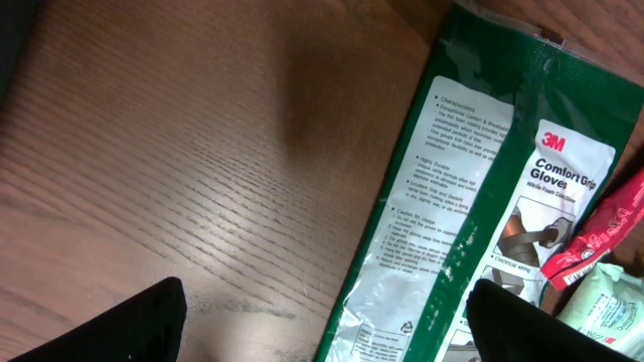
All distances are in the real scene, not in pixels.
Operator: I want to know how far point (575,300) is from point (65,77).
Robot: approximately 34.4 centimeters
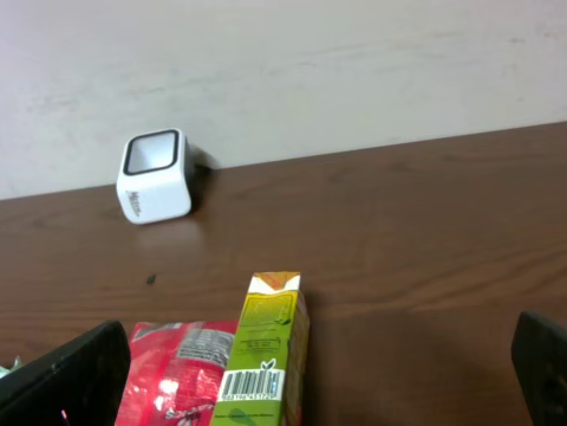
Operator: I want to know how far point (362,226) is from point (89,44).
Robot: approximately 45.9 centimeters
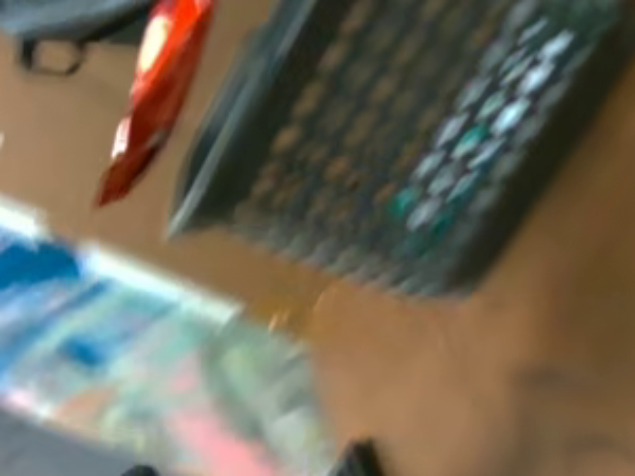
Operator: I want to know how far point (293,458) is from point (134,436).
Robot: approximately 25.6 centimeters
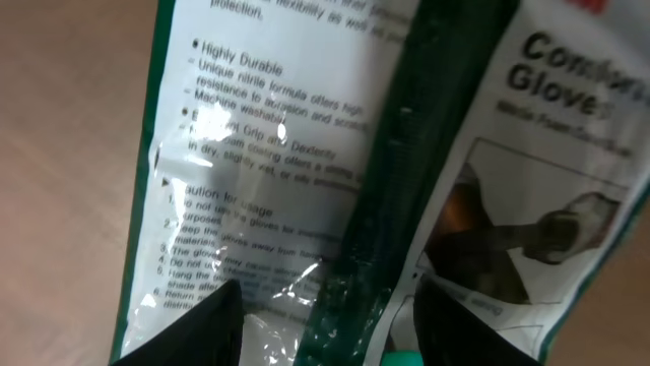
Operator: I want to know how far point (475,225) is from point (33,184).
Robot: approximately 12.3 centimeters
